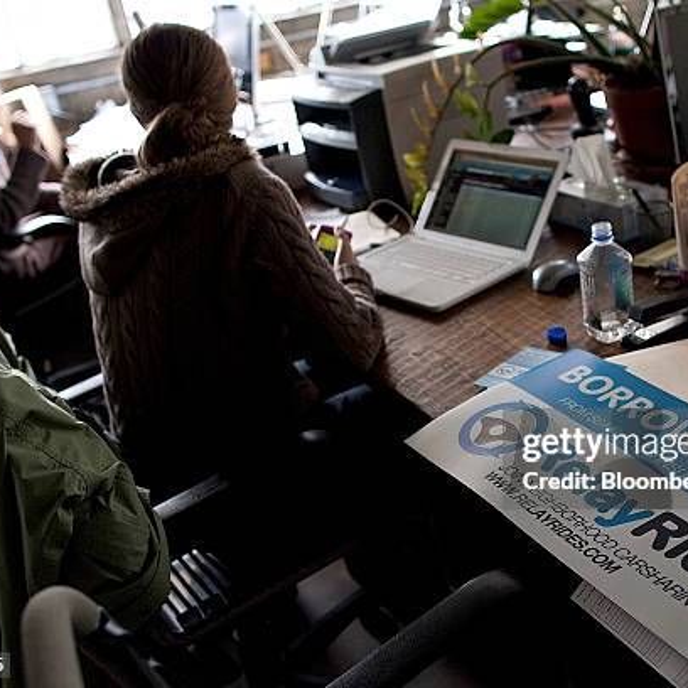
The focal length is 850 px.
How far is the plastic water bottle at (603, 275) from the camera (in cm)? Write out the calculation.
Edge pixels: (599, 221), (614, 343)
True size ≈ 19.2 cm
Size in the image = √((614 - 599)² + (343 - 221)²) = 123 px
Depth = focal length · true size / size in the image = 850 · 19.2 / 123 = 132.7 cm
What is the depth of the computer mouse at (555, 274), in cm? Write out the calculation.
Edge pixels: (531, 277), (578, 277)
True size ≈ 8.2 cm
Size in the image = 578 - 531 = 47 px
Depth = focal length · true size / size in the image = 850 · 8.2 / 47 = 148.3 cm
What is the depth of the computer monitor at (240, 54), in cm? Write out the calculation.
Edge pixels: (244, 4), (243, 100)
True size ≈ 32.3 cm
Size in the image = √((244 - 243)² + (100 - 4)²) = 96 px
Depth = focal length · true size / size in the image = 850 · 32.3 / 96 = 286.0 cm
